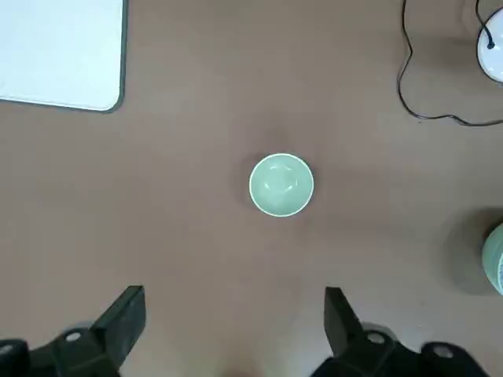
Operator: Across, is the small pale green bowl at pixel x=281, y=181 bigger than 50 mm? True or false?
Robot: true
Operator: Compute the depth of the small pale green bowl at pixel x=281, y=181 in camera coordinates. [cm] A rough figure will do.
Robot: about 61 cm
